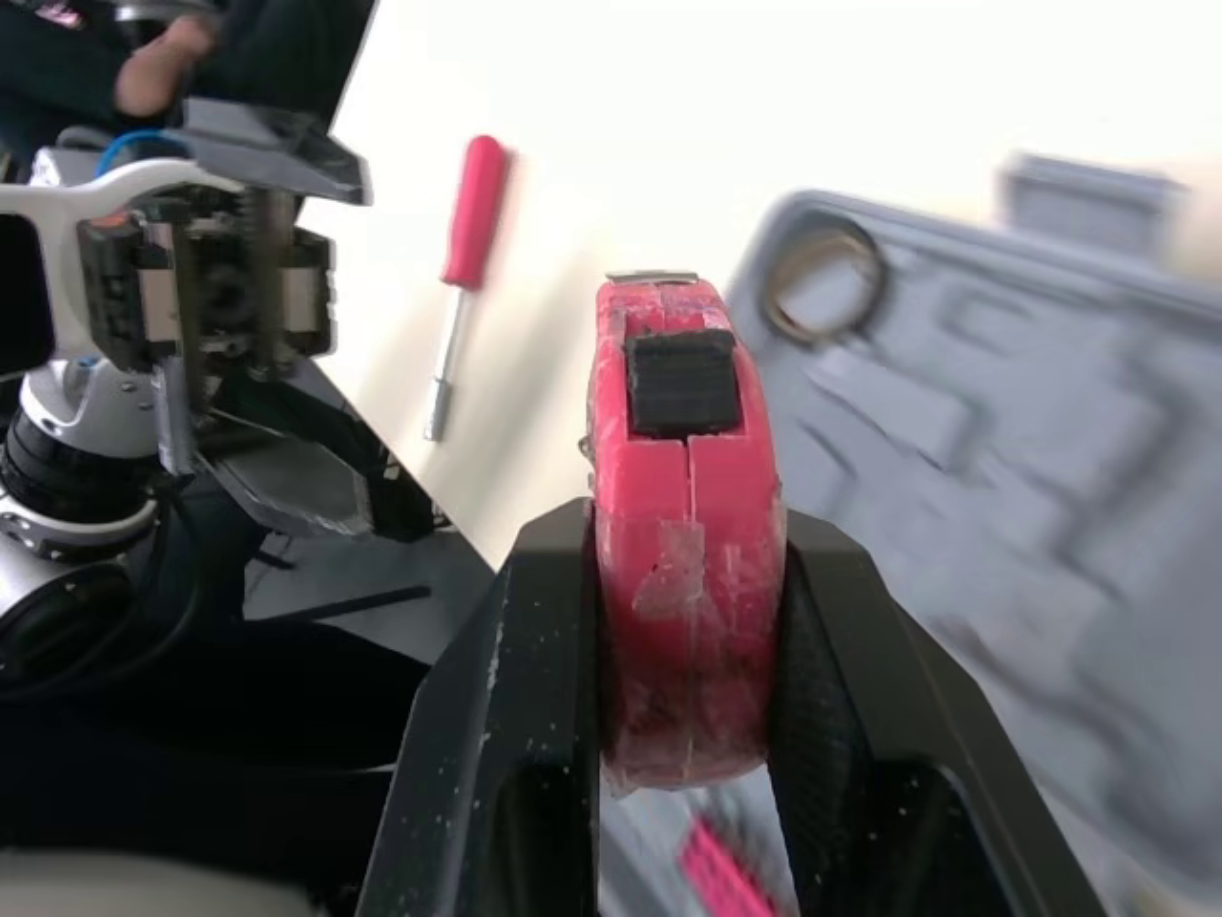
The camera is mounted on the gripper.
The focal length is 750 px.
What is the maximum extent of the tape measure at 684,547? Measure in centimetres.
Somewhere around 7 centimetres.
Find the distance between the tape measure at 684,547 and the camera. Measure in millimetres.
Close to 70 millimetres.
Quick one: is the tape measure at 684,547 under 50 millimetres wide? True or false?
True
